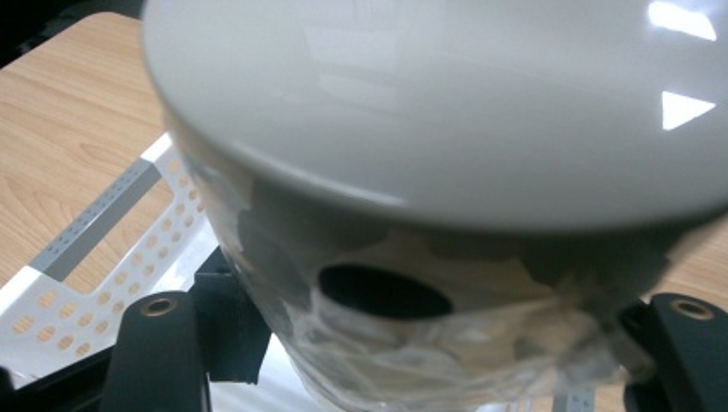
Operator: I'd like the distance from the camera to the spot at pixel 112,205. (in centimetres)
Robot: ~20.8 cm
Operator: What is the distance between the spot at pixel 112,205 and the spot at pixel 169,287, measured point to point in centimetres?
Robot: ~7.4 cm
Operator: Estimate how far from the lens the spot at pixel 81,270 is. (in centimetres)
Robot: ~26.4 cm
